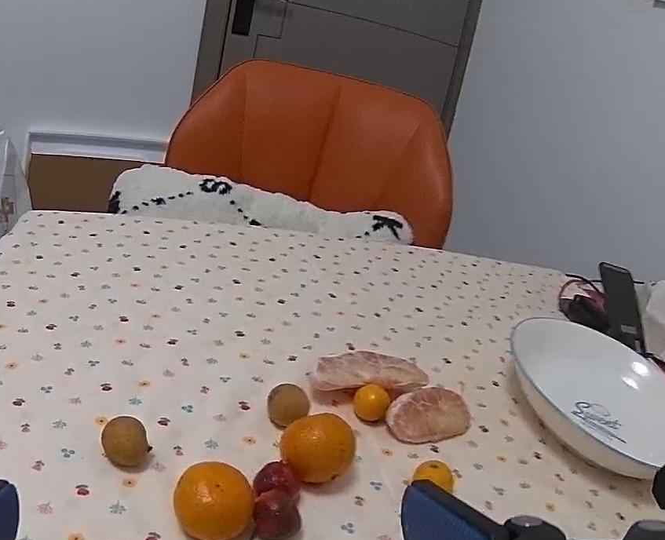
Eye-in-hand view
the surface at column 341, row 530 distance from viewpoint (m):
0.291
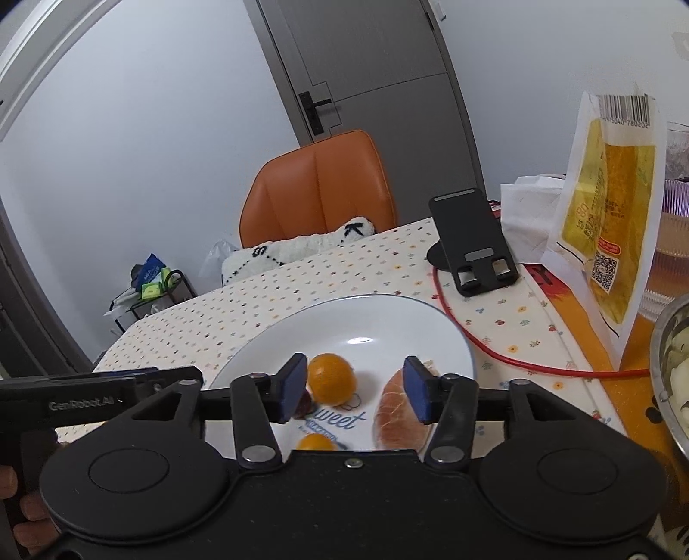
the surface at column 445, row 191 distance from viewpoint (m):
1.676
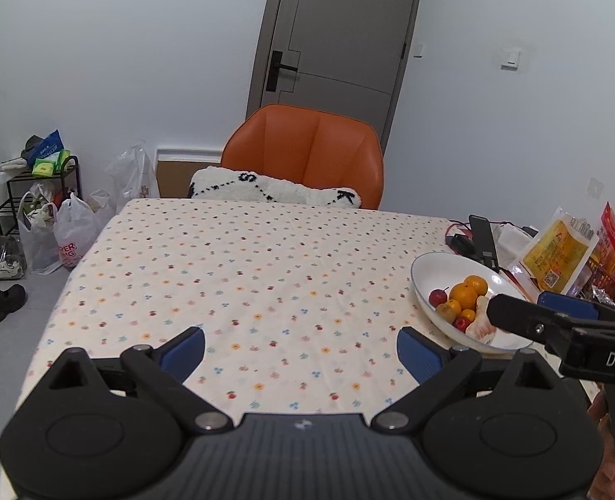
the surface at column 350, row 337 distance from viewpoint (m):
0.323
